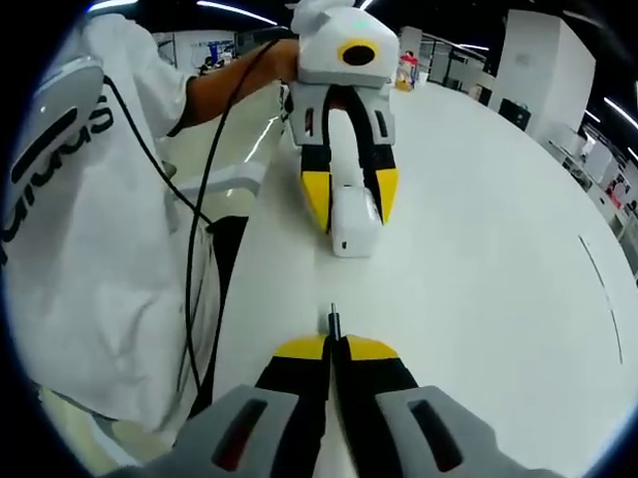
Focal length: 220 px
Prompt: Out of pixel (247, 324) and pixel (250, 121), which is closer in?
Response: pixel (247, 324)

Prompt: Depth of pixel (474, 401) from the viewer?
Response: 90 mm

Prompt: How much distance separates the camera from pixel (273, 342)?
Response: 130 mm

Prompt: Depth reading at pixel (457, 325)?
Response: 132 mm

Prompt: How far back from the lens is pixel (206, 355)?
Response: 222 mm

Prompt: What depth does the camera see pixel (497, 363) at?
Response: 105 mm

